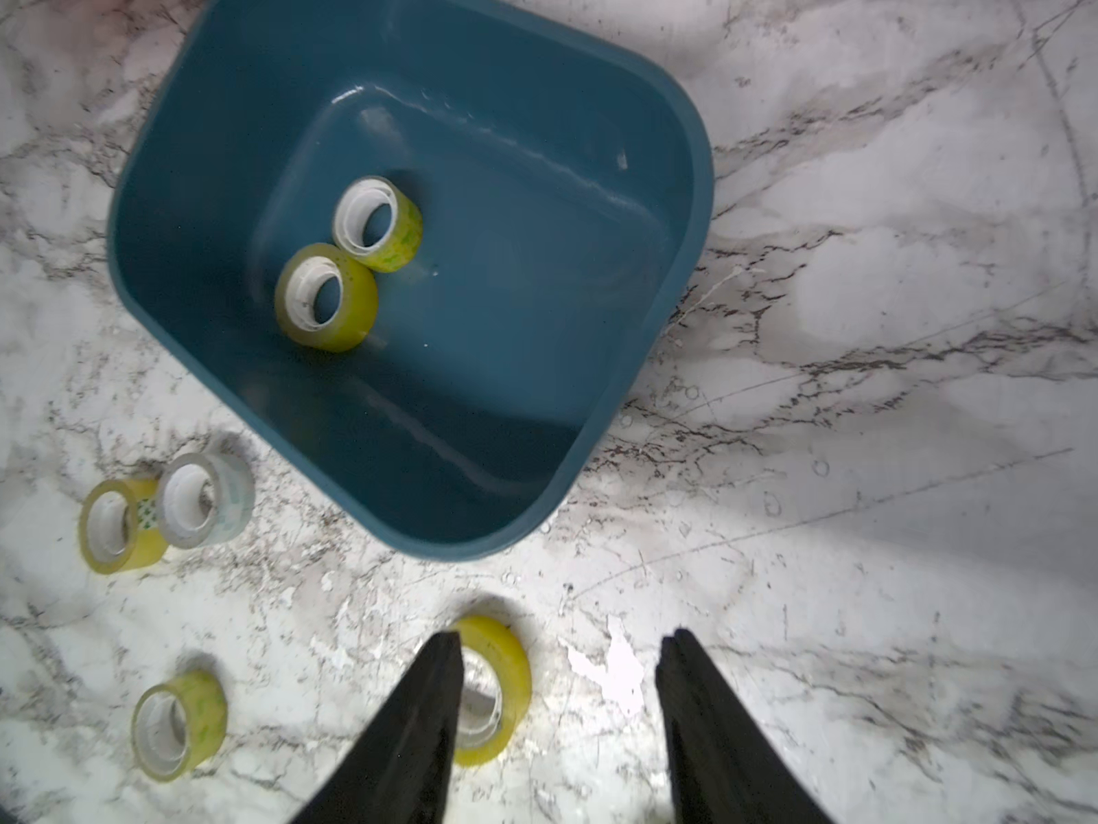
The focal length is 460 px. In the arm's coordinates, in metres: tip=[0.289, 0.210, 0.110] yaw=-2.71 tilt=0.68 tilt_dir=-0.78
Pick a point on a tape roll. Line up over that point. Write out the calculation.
Tape roll: at (322, 264)
Where the gripper would land: (631, 576)
Gap right in the picture ≈ -0.150 m
Gap up in the picture ≈ 0.136 m
Picture right, in the arm's axes = (cos(yaw), sin(yaw)) = (cos(-2.71), sin(-2.71)) = (-0.908, -0.418)
Picture up, in the arm's axes = (-sin(yaw), cos(yaw)) = (0.418, -0.908)
Move = gap right · picture right + gap up · picture up = -0.150 · (-0.908, -0.418) + 0.136 · (0.418, -0.908) = (0.193, -0.061) m
New position = tip + move = (0.289, 0.210) + (0.193, -0.061) = (0.482, 0.149) m
Distance to move = √(0.193² + (-0.061)²) = 0.202 m
Lined up already (within 0.02 m)? 0.202 ≥ 0.02, so no
